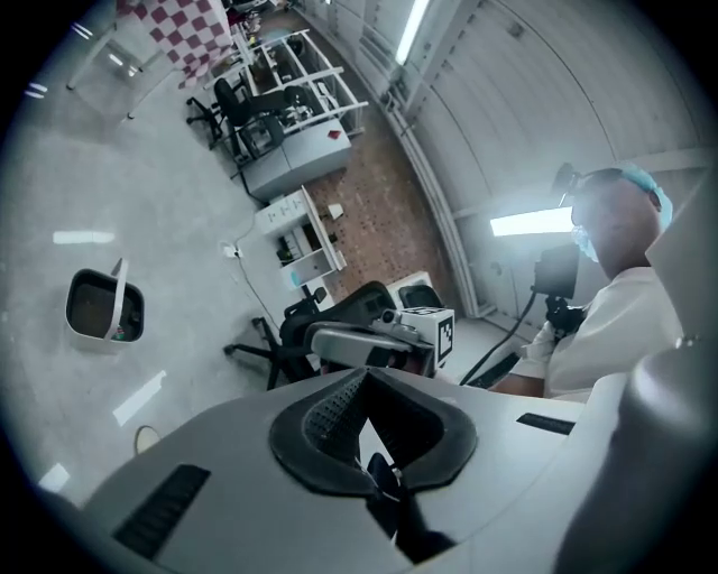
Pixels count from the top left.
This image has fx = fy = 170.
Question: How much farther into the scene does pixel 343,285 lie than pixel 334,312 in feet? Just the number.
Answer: 6.3

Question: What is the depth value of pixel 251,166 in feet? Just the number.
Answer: 5.9

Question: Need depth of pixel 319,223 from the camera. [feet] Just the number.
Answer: 6.8

